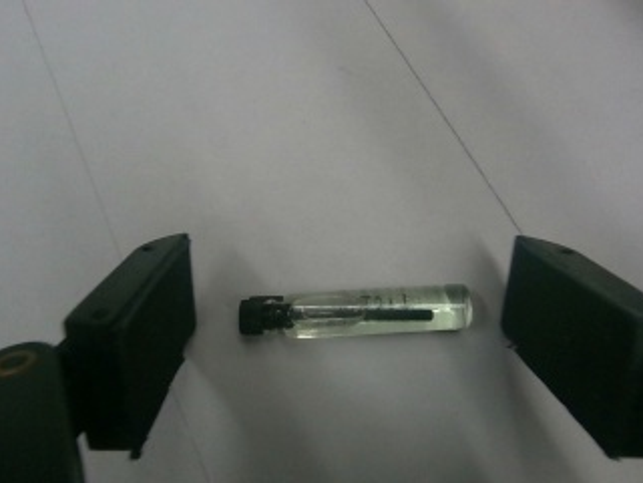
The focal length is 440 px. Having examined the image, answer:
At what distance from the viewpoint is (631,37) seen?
0.13 m

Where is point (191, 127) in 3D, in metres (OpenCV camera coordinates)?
(-0.036, -0.031, 0.118)

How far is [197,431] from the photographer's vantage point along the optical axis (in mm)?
97

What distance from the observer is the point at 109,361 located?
2.31 inches

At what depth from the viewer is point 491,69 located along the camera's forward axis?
12.6cm

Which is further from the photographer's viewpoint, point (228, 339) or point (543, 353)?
point (228, 339)

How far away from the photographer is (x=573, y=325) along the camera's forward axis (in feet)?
0.24

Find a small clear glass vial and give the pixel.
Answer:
[356,310]

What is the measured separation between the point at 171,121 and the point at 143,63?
0.84 inches

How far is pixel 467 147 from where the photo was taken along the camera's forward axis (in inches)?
4.67

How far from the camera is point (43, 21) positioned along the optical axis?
0.13m

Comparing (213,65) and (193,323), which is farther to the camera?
(213,65)

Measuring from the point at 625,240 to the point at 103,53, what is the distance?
0.495 ft

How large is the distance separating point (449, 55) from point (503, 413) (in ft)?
0.32

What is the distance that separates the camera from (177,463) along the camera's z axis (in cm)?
9.5

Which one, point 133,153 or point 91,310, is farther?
point 133,153

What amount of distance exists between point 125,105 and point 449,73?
0.09m

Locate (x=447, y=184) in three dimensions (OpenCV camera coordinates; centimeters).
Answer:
(3.3, -1.5, 11.6)
